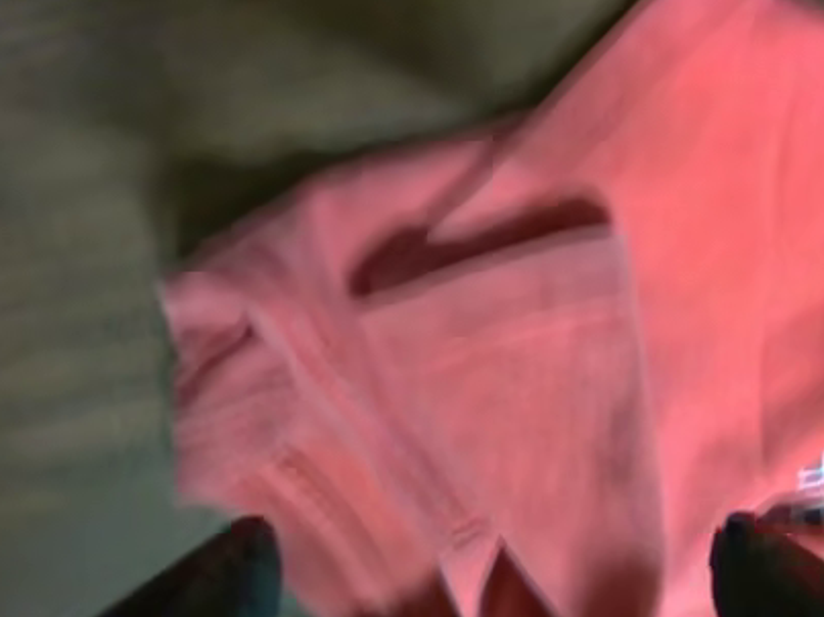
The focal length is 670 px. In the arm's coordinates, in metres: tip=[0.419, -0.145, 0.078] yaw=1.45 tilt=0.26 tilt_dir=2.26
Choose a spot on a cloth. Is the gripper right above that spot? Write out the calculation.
Cloth: pixel (536, 344)
Where the gripper would land: (440, 368)
Error right in the image ~ 0.025 m
Error up in the image ~ 0.005 m
Image right, in the arm's axes = (cos(yaw), sin(yaw)) = (cos(1.45), sin(1.45)) = (0.121, 0.993)
Image up, in the arm's axes = (-sin(yaw), cos(yaw)) = (-0.993, 0.121)
Move = error right * image right + error up * image up = 0.025 * (0.121, 0.993) + 0.005 * (-0.993, 0.121) = (-0.002, 0.025) m
Target = tip + move = (0.419, -0.145) + (-0.002, 0.025) = (0.417, -0.120) m
Distance to move = sqrt((-0.002)**2 + 0.025**2) = 0.025 m
Lined up (within 0.02 m)? 0.025 >= 0.02, so no
